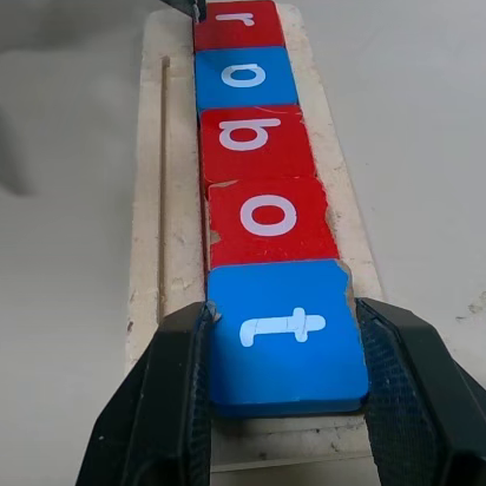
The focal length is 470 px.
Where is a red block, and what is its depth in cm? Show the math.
Location: (241, 23)
Edge pixels: (194, 27), (280, 22)
Size in the image = sqrt((280 - 194)^2 + (27 - 22)^2) = 86 px
Actual size ≈ 3.1 cm
Distance from the camera = focal length * actual size / size in the image = 470 * 3.1 / 86 = 16.9 cm
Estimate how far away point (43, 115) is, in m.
0.158
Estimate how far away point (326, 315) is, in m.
0.093
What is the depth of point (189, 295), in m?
0.116
